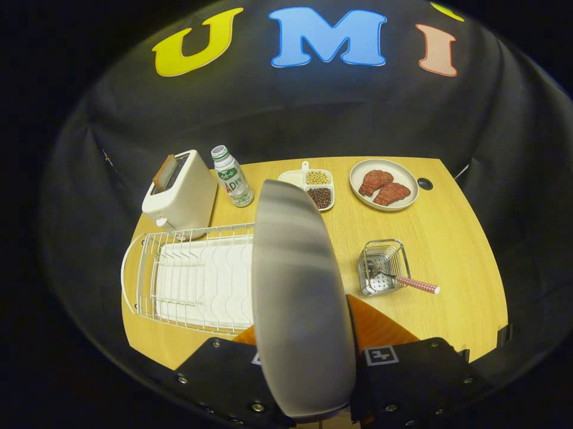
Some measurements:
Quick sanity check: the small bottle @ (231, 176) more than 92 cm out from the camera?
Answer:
No
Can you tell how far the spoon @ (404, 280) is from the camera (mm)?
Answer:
It's about 241 mm away.
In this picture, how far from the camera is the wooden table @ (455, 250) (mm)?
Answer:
Depth: 348 mm.
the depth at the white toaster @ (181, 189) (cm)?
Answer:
It's about 39 cm away.
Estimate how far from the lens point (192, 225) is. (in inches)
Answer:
Approximately 17 in.
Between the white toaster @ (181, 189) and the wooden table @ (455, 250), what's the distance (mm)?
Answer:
Roughly 682 mm in a straight line.
